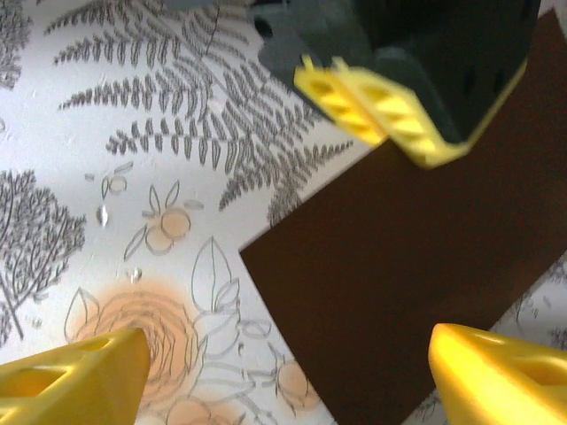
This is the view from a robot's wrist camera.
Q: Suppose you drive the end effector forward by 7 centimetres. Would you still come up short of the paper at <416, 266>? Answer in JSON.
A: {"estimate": false}
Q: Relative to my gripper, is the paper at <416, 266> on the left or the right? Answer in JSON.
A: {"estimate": "right"}
